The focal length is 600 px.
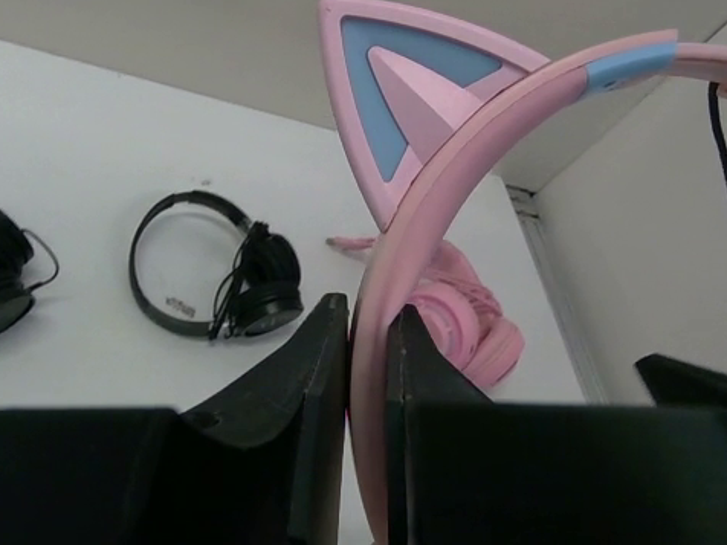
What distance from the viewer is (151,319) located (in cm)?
57.1

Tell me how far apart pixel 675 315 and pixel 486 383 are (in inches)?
14.00

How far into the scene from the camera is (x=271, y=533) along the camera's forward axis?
6.3 centimetres

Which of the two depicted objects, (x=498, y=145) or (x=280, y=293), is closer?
(x=498, y=145)

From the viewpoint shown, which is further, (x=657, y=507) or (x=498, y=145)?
(x=498, y=145)

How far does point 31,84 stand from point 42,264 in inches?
8.78

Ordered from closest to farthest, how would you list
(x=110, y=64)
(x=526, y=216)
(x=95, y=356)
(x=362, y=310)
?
(x=362, y=310), (x=95, y=356), (x=110, y=64), (x=526, y=216)

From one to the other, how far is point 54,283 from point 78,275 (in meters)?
0.02

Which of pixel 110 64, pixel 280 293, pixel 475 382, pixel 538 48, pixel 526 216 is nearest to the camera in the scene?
pixel 280 293

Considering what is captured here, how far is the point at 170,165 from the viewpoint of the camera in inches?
26.71

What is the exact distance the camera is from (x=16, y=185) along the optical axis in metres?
0.58

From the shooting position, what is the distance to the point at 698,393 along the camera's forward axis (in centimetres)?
34.3

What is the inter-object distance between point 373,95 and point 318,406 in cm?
7.3

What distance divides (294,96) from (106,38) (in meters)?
0.23

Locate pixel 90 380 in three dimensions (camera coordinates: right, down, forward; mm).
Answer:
(-229, 91, 520)

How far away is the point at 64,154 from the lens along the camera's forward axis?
618 millimetres

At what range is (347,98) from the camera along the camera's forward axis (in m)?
0.13

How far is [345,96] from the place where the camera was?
0.430ft

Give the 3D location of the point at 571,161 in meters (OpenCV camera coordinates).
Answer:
(0.360, -0.193, 1.011)

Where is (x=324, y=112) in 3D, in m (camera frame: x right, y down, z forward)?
(-0.053, -0.221, 0.819)

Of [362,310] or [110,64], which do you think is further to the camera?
[110,64]

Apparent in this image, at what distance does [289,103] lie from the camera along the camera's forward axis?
79.5 centimetres

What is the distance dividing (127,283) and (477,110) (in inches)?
20.38
